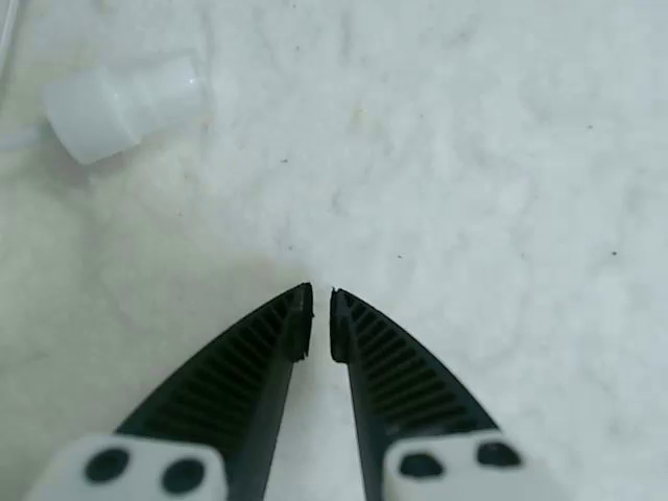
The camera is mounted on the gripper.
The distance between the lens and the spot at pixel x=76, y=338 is 13.6cm.
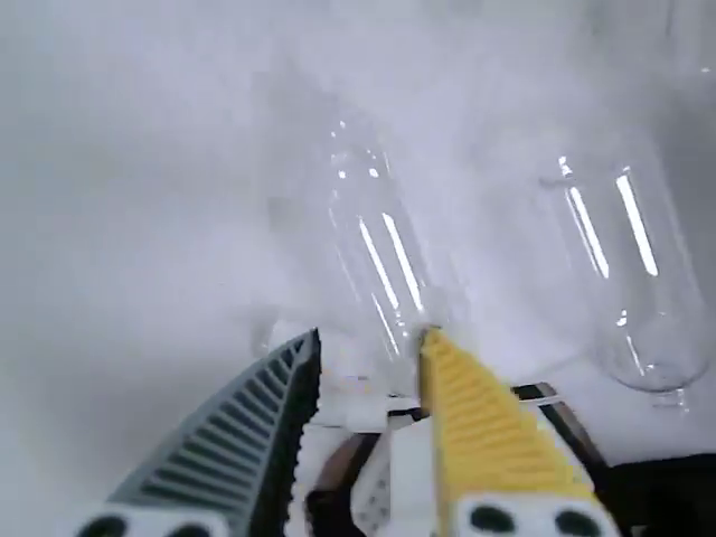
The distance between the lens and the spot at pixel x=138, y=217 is 20.9cm.
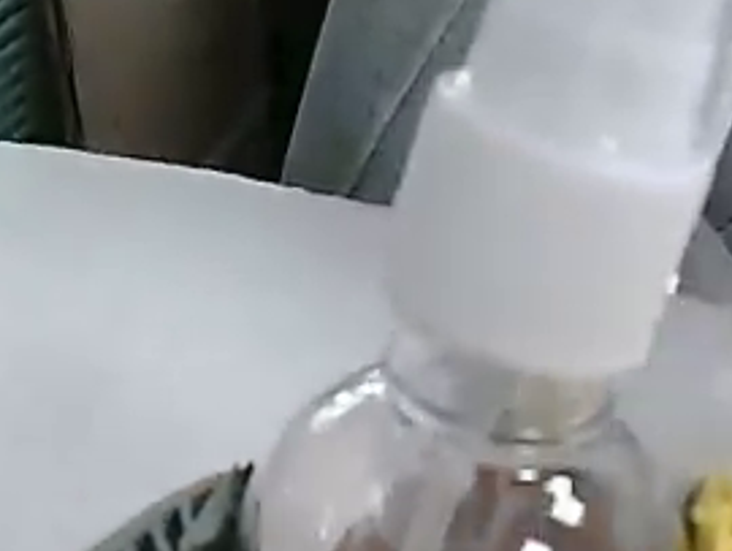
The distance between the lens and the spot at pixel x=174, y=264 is 35.0cm.
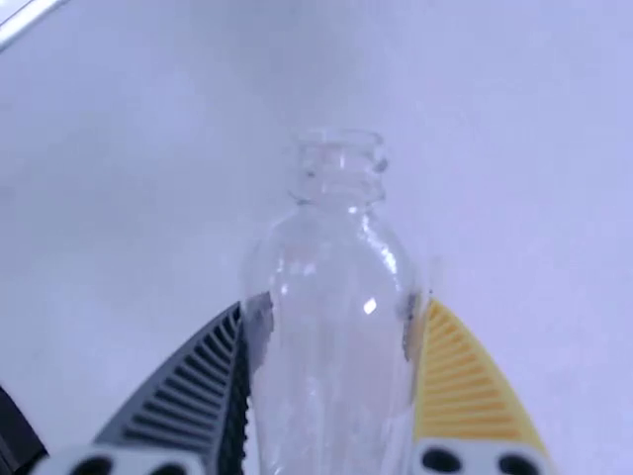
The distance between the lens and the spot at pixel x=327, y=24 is 23.6cm.
